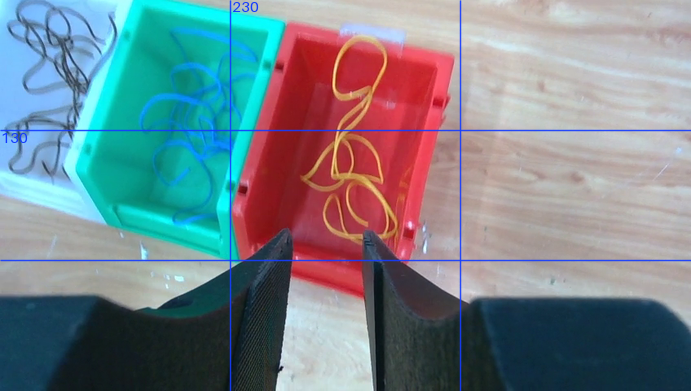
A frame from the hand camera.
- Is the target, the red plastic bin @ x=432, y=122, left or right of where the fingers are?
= right
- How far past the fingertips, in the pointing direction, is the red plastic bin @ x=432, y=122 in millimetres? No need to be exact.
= 103
